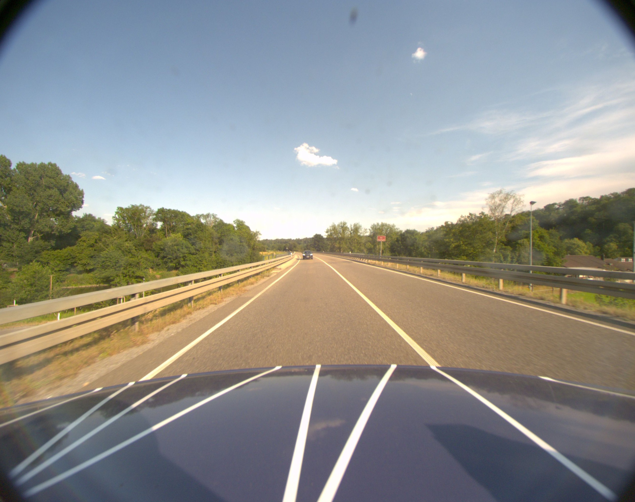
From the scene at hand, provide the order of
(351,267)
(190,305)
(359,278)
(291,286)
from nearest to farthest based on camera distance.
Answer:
(190,305)
(291,286)
(359,278)
(351,267)

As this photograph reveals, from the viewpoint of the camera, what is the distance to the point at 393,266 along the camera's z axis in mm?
20406

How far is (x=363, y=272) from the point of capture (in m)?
15.1

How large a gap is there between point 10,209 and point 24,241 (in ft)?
30.2

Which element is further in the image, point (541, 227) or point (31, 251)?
point (31, 251)

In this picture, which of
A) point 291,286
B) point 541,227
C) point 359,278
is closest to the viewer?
point 291,286

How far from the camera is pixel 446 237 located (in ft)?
127

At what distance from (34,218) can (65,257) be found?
1868 cm

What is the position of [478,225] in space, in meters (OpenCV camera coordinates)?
(26.83, -4.75, 37.39)

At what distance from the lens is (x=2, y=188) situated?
60.1 meters

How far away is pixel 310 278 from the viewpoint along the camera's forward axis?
13.7 metres

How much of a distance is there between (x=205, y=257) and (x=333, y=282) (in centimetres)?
7960

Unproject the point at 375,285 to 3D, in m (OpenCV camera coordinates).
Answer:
(2.47, 1.39, 9.63)

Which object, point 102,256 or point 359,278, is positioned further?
point 102,256

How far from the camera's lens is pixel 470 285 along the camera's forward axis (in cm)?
910

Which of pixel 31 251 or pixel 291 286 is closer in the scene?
pixel 291 286

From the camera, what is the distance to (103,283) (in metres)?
65.0

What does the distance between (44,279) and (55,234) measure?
67.2m

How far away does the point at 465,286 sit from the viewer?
8988 millimetres

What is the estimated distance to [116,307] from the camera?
161 inches

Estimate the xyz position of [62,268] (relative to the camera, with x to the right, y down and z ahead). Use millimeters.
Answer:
(-68615, 3853, 59642)

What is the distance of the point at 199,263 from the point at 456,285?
84.6 m

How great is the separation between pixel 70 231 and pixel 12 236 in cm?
1115
